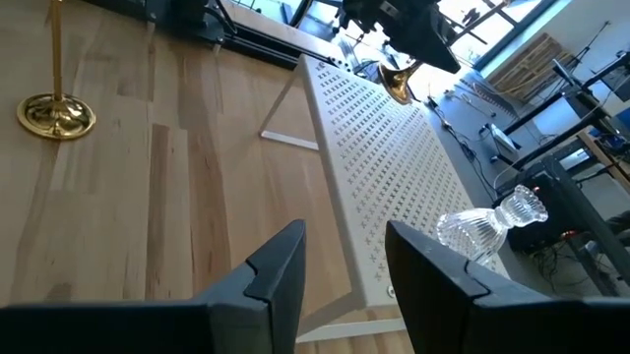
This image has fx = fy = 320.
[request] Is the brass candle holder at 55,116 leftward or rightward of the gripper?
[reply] left
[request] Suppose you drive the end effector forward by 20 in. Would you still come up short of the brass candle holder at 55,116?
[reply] no
